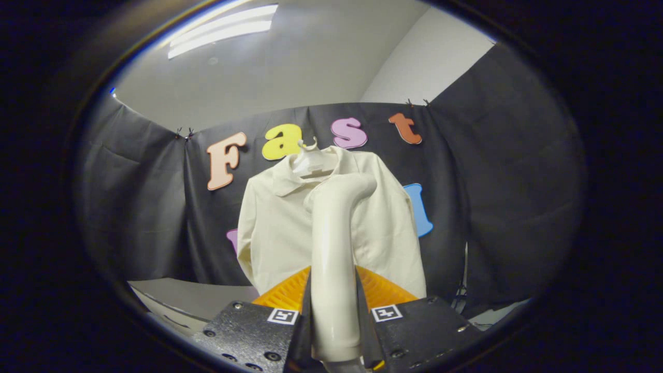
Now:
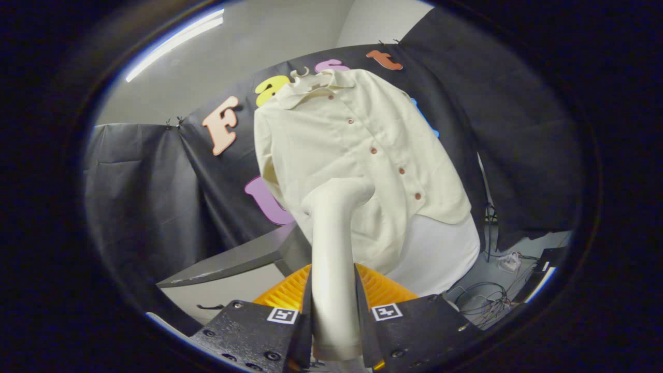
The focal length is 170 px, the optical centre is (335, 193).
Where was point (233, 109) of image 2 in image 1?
[239, 147]
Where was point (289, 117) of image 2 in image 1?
[278, 206]
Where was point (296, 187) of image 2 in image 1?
[264, 277]
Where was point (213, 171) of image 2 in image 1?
[202, 203]
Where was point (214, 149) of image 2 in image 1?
[209, 183]
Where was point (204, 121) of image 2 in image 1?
[209, 148]
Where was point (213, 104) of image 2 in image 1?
[223, 131]
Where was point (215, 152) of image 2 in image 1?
[209, 187]
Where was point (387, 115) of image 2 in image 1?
[377, 225]
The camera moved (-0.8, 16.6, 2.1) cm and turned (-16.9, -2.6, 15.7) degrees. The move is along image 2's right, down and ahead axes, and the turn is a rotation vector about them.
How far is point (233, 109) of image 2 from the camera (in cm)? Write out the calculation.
Match in image 1: (239, 147)
Lens distortion: too large to triangulate
Depth by eye ≈ 69.6 cm
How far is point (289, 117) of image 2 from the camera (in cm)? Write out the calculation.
Match in image 1: (278, 206)
Lens distortion: too large to triangulate
Depth by eye ≈ 37.1 cm
